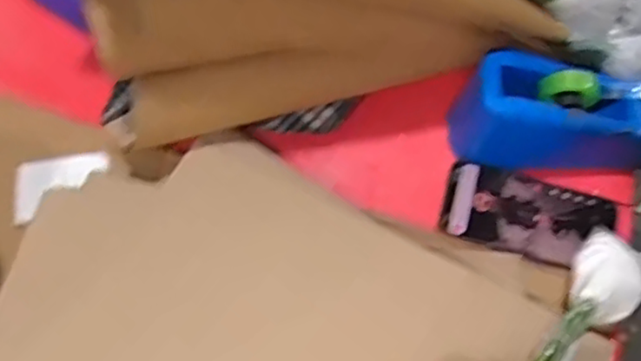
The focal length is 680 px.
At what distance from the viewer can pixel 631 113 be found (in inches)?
24.10

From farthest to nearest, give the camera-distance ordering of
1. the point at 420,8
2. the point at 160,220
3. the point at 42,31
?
the point at 42,31, the point at 160,220, the point at 420,8

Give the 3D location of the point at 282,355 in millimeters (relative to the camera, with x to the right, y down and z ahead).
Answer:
(-32, 146, 568)

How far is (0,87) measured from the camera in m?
0.773

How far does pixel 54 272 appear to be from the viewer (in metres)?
0.590

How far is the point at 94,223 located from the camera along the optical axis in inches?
24.01

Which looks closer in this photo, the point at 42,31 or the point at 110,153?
the point at 110,153

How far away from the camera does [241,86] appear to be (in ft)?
1.950

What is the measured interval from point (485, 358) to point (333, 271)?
142mm

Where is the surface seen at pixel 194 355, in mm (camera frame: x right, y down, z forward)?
(-106, 146, 568)

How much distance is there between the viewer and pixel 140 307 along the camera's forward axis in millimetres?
580

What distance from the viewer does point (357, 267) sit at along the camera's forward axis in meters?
0.579

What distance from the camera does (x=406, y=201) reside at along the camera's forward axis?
674mm

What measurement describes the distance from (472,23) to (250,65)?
0.192m

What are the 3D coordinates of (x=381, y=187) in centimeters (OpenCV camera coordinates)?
(6.1, 0.6, 67.6)

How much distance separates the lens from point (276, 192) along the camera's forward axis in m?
0.596

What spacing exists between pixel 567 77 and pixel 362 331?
29.1 centimetres

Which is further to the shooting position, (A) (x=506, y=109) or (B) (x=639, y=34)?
(B) (x=639, y=34)

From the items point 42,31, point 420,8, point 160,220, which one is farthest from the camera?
point 42,31

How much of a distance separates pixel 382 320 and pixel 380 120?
21.2cm

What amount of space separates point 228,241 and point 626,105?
0.375 meters

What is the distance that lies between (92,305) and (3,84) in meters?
0.336

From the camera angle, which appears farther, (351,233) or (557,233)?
(557,233)
